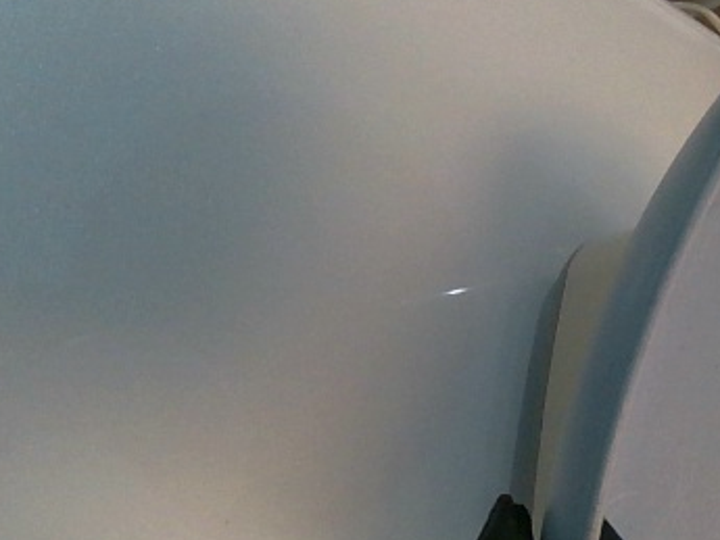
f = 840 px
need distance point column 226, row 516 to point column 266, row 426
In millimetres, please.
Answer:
It comes to 45 millimetres.
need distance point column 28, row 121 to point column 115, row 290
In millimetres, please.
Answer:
It comes to 80 millimetres.
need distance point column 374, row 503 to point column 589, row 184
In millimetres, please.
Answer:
It comes to 244 millimetres.
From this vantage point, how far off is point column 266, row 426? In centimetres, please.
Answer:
About 39.8 centimetres from the camera.
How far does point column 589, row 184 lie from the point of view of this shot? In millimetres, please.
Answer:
I'd estimate 520 millimetres.
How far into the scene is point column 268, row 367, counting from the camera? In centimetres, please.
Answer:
Roughly 40.5 centimetres from the viewpoint.
